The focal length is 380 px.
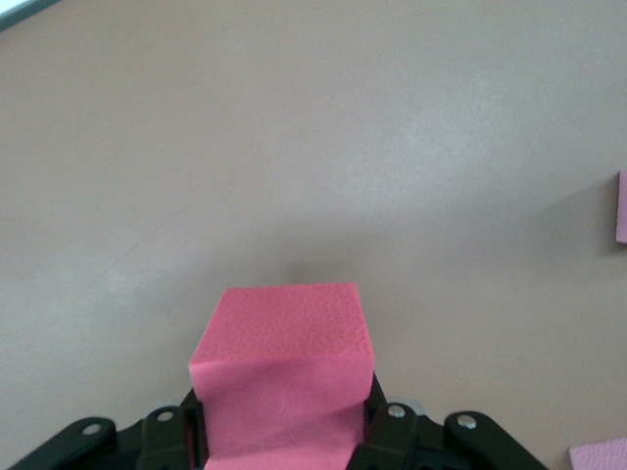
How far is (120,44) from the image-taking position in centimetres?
34.0

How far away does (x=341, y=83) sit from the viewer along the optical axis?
32.6cm

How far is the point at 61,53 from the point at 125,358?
293mm

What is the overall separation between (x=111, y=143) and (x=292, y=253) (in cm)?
19.7

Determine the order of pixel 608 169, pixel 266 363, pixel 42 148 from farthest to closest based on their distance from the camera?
pixel 42 148 > pixel 608 169 > pixel 266 363

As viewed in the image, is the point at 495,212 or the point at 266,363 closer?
the point at 266,363

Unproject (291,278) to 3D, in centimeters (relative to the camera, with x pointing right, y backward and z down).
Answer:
(-2.2, -34.7, 3.8)

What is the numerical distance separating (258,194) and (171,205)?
3.23 inches

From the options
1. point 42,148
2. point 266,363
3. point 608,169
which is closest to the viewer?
point 266,363

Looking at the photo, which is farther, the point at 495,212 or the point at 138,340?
the point at 138,340

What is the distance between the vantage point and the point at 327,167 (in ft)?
1.096

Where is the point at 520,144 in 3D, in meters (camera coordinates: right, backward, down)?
(0.173, -0.318, -0.078)

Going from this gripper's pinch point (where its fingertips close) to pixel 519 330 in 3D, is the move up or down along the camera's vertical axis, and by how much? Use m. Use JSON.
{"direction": "down", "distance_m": 0.023}

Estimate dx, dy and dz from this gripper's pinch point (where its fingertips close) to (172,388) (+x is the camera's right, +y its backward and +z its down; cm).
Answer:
(-12.8, -20.3, 8.8)

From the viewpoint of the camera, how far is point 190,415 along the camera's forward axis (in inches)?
4.72

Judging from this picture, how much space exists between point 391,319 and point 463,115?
18.8cm

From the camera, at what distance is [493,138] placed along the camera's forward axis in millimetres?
319

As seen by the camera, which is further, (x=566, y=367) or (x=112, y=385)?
(x=112, y=385)

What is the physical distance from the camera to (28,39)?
34.7 centimetres

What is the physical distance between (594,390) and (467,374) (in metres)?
0.109

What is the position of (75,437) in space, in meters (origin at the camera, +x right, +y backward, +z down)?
(-0.064, -0.101, 0.054)

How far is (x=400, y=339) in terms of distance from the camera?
0.342 meters

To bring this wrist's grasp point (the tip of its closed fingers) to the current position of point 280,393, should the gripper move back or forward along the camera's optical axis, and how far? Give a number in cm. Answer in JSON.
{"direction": "back", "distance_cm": 4.7}

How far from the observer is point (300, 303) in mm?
152

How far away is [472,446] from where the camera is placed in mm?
96

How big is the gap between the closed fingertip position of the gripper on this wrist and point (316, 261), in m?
0.183

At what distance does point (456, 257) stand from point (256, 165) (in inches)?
7.64
